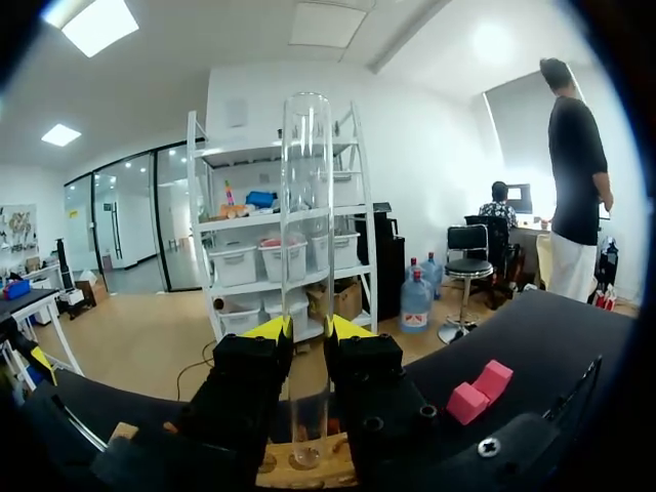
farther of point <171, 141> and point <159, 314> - Point <171, 141>.
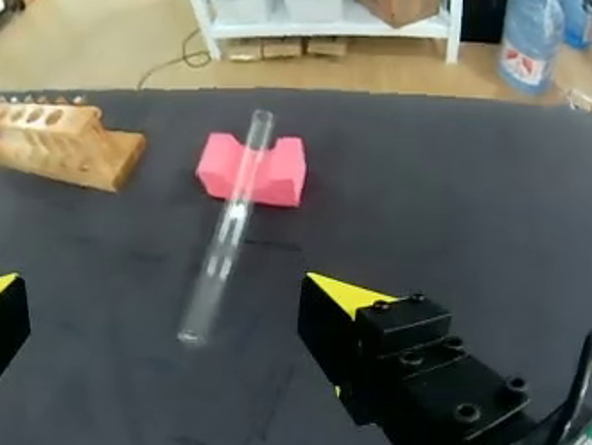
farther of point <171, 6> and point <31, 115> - Point <171, 6>.
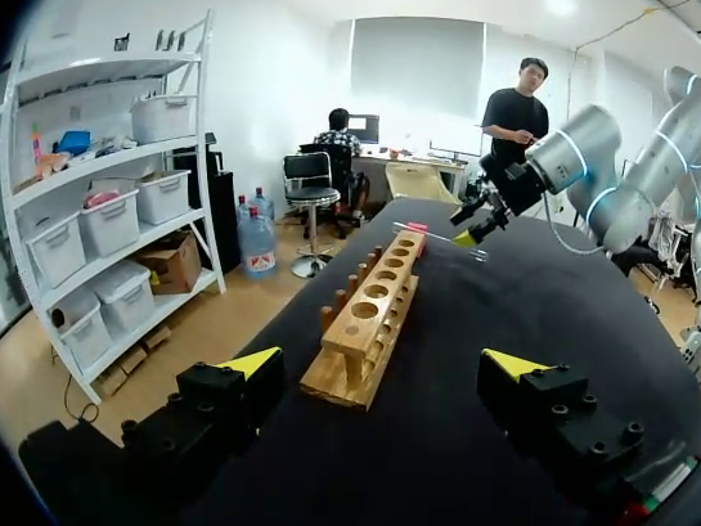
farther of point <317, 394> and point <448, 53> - Point <448, 53>.
